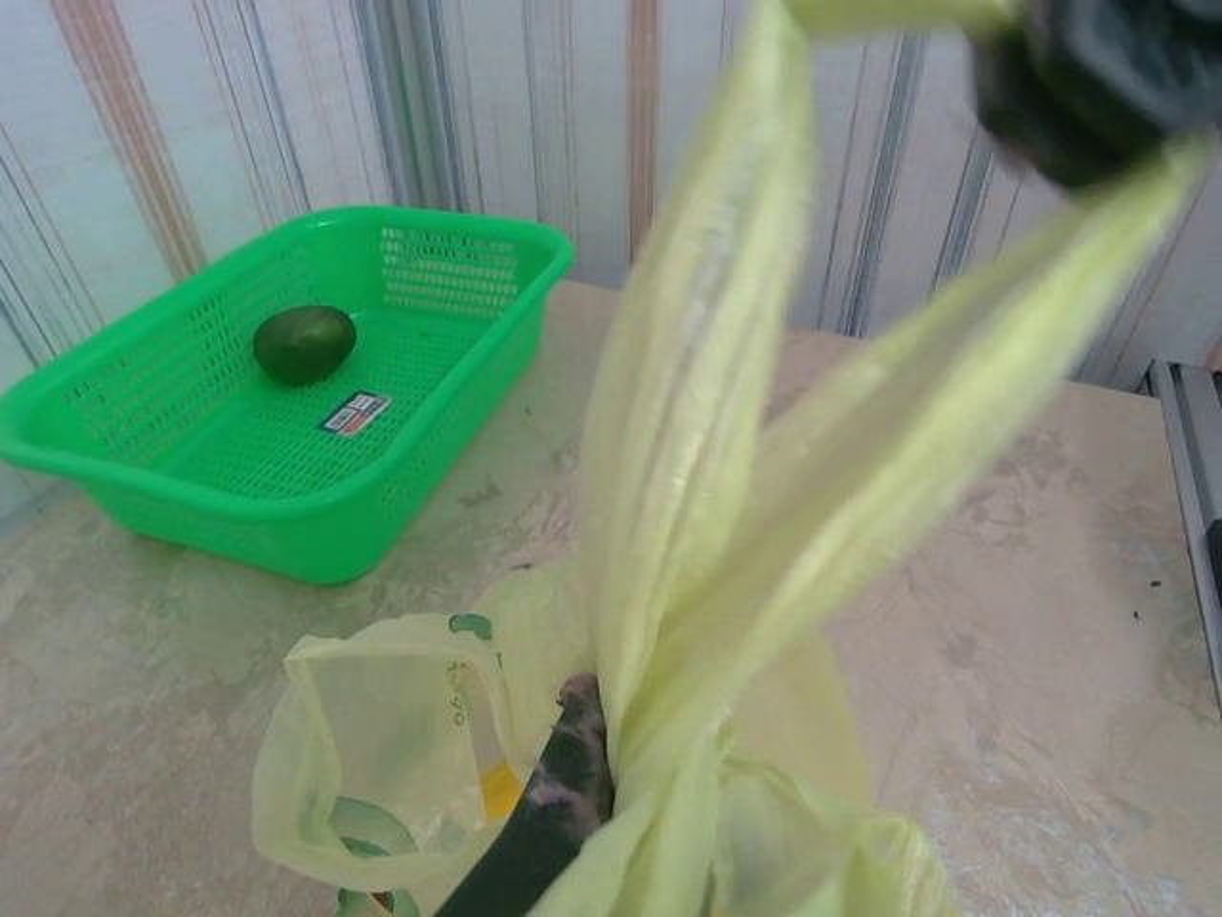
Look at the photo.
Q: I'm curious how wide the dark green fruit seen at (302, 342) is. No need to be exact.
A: I'd estimate 3 in.
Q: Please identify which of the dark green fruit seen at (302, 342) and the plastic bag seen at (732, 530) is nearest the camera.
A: The plastic bag, I think.
